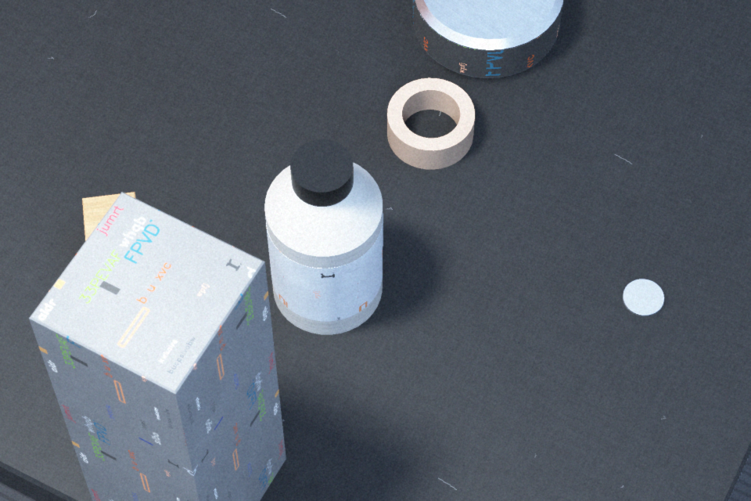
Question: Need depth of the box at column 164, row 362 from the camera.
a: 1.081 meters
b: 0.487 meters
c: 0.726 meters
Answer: c: 0.726 meters

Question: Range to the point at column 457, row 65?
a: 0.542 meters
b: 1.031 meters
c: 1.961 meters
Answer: b: 1.031 meters

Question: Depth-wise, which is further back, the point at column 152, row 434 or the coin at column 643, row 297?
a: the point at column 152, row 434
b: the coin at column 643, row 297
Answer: b: the coin at column 643, row 297

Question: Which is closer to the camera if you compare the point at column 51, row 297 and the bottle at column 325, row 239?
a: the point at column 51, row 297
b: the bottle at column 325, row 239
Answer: a: the point at column 51, row 297

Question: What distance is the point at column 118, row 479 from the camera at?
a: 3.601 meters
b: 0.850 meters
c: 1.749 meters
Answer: b: 0.850 meters

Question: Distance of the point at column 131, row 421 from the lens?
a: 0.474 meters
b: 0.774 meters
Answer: b: 0.774 meters

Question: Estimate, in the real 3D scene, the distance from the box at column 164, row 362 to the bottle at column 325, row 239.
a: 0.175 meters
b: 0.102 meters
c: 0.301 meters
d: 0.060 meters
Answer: a: 0.175 meters

